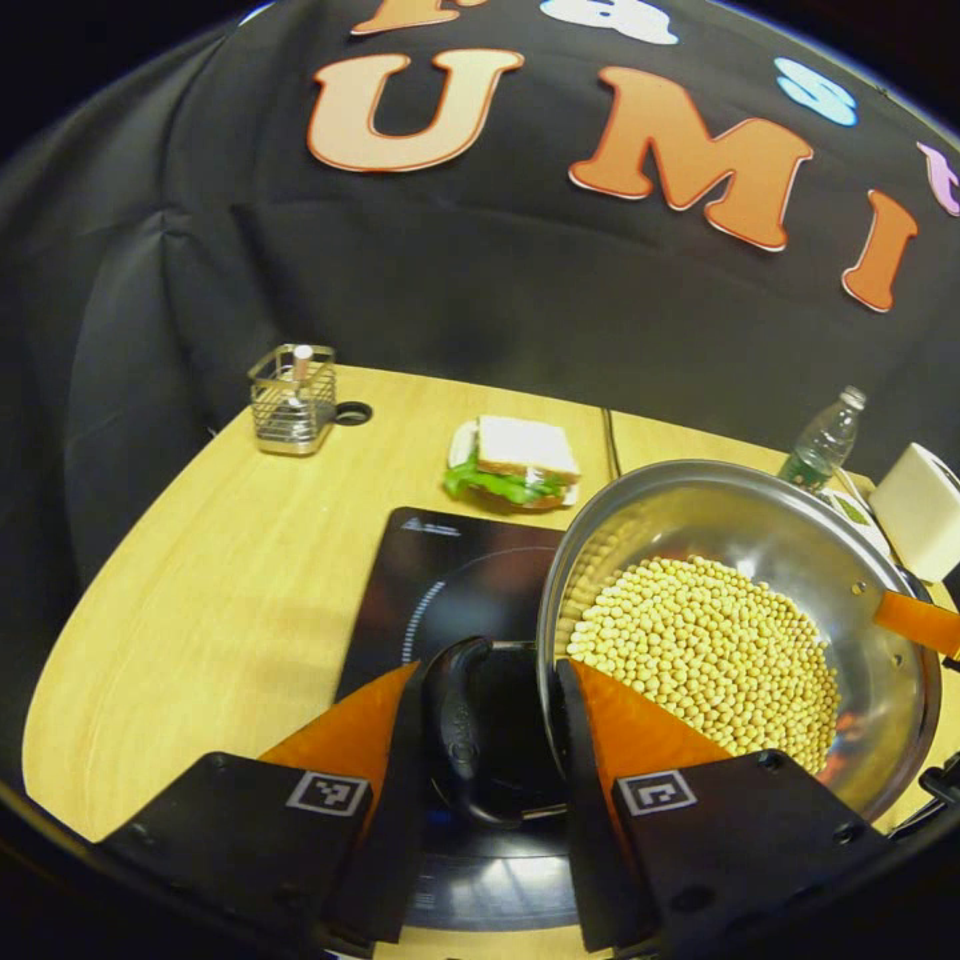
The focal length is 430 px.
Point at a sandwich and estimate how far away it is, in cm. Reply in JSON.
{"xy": [511, 455], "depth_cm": 43.9}
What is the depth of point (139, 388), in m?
0.471
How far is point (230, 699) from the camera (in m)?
0.205
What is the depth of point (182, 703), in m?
0.188
